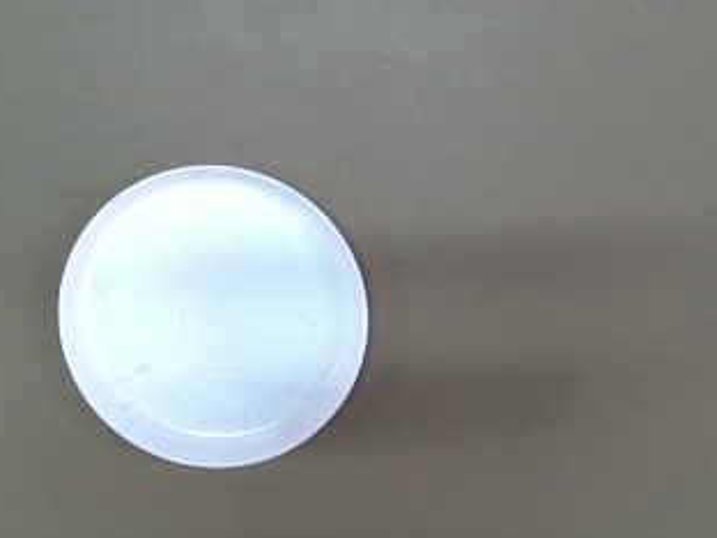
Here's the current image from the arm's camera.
What's the distance to the white plate from the camera position?
A) 13.4 inches
B) 21.5 inches
C) 34.5 inches
D) 8.4 inches

B

Give your best guess for how wide the white plate is.
A) 3.4 inches
B) 7.3 inches

B

